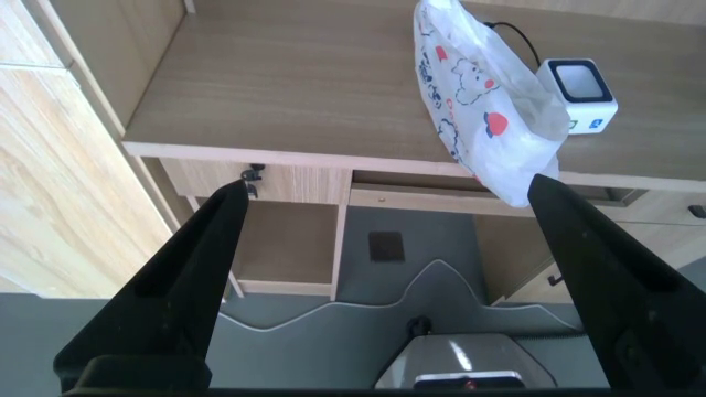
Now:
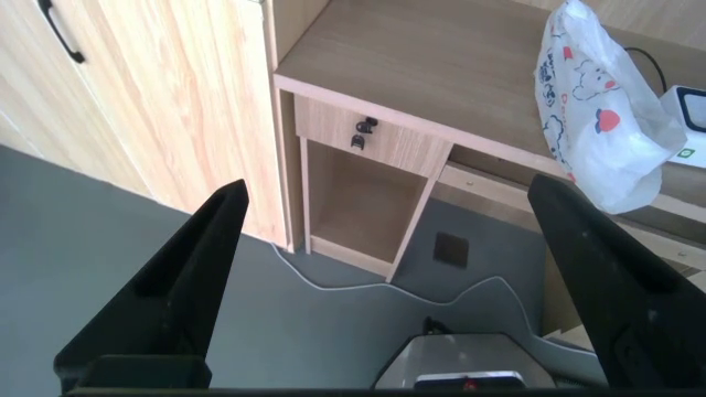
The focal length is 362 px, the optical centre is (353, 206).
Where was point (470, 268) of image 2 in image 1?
[409, 259]
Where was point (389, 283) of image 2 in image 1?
[335, 301]
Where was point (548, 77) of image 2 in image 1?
[429, 78]
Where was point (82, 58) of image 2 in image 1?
out of view
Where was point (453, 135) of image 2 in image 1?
[349, 162]
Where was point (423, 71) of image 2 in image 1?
[299, 94]
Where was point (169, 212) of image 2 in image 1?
[62, 303]
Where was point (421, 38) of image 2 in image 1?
[290, 55]
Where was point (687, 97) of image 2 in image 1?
[559, 69]
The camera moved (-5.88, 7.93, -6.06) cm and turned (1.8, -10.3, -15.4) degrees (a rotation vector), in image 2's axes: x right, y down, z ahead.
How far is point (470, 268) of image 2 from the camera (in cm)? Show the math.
Match in image 1: (409, 259)
Lens distortion: small
Without the rotation = (409, 259) rotated by (-1.8, 10.3, 15.4) degrees = (459, 296)
Shift in y = 296 - 268 = 28 px
Pixels from centre = 296 - 206 = 90 px
Depth = (focal length * move down - pixels from centre * move ahead) / shift = (362 * 7.93 - 90 * (-6.06)) / 28 = (2870.66 - (-545.4)) / 28 = 3416.06 / 28 = 122.0 cm
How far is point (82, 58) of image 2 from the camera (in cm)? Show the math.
Match in image 1: out of view, so can't triangulate
Estimated depth: about 69.7 cm
